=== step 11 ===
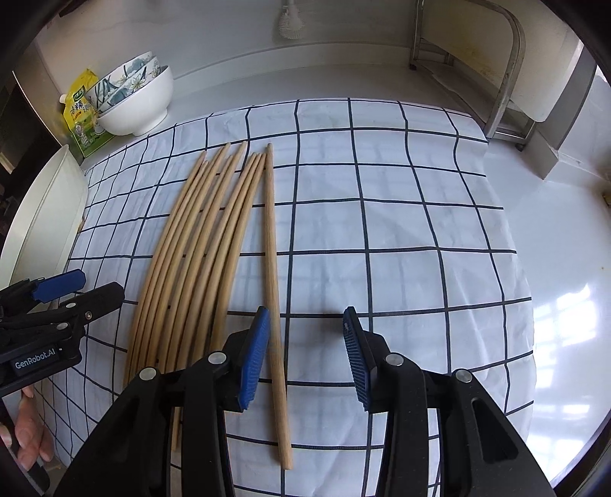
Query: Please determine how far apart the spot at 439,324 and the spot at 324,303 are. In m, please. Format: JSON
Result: {"estimate_m": 0.070}
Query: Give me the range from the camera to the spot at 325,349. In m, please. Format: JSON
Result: {"estimate_m": 0.122}
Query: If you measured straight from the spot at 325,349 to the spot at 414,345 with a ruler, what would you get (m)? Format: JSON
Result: {"estimate_m": 0.050}
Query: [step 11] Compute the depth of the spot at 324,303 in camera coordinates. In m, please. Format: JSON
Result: {"estimate_m": 0.133}
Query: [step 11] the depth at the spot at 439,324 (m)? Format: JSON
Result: {"estimate_m": 0.118}
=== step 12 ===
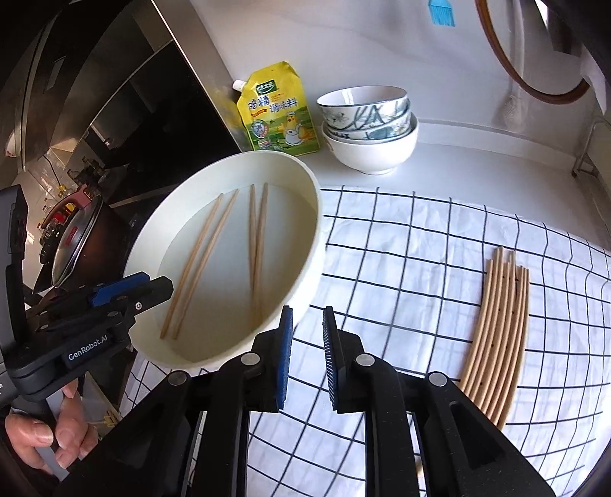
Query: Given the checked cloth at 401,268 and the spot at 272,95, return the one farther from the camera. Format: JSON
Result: {"estimate": "spot at 272,95"}
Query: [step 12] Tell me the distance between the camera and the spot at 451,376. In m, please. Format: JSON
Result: {"estimate_m": 0.169}
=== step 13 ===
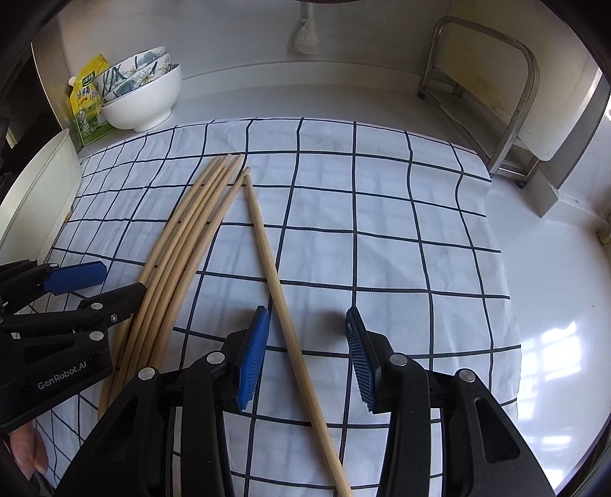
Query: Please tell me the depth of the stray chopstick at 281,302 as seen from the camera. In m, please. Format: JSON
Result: {"estimate_m": 0.129}
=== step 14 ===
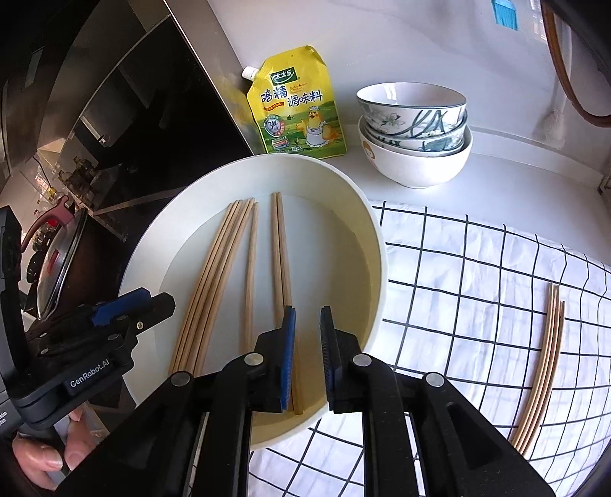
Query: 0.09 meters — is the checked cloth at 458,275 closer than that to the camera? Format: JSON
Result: {"estimate": false}
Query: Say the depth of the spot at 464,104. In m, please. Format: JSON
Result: {"estimate_m": 0.142}
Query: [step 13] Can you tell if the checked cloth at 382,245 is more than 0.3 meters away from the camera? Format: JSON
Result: {"estimate": false}
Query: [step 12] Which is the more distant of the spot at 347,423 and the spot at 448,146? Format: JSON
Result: {"estimate": "spot at 448,146"}
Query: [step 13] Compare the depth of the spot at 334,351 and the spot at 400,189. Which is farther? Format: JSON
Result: {"estimate": "spot at 400,189"}
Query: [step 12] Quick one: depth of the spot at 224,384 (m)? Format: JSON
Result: {"estimate_m": 0.063}
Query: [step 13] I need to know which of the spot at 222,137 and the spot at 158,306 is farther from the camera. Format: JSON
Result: {"estimate": "spot at 222,137"}
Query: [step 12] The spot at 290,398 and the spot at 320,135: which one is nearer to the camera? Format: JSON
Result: {"estimate": "spot at 290,398"}
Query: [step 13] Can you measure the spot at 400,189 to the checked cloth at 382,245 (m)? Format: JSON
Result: {"estimate_m": 0.061}
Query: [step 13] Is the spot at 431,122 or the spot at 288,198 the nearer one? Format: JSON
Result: {"estimate": "spot at 288,198"}
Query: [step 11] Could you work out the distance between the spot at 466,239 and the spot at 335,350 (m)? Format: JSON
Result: {"estimate_m": 0.116}
